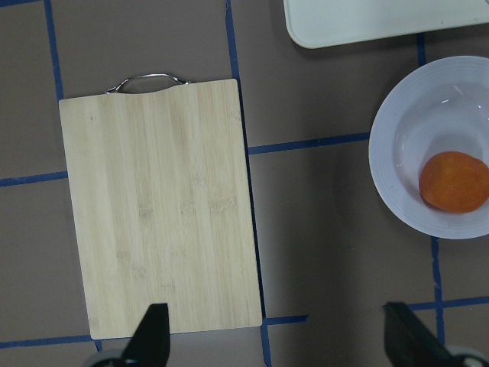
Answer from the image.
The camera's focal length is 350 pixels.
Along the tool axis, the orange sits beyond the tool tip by 25.3 centimeters.
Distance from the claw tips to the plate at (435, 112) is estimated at 40.0 centimeters.
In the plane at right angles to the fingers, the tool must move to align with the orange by 22.4 centimeters to the right and 3.6 centimeters up.
